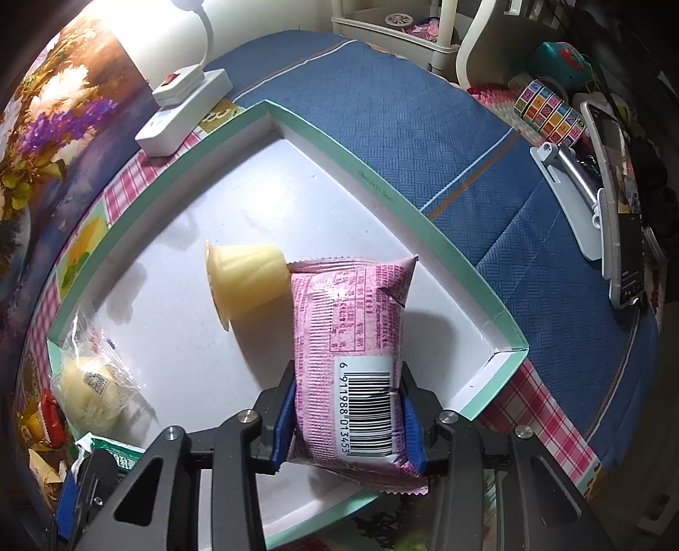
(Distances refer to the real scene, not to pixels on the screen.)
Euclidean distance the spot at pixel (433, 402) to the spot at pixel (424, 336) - 5.2 centimeters.
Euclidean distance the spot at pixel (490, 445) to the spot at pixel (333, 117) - 22.7 centimeters.
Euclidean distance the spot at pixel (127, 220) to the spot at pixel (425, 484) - 24.0 centimeters.
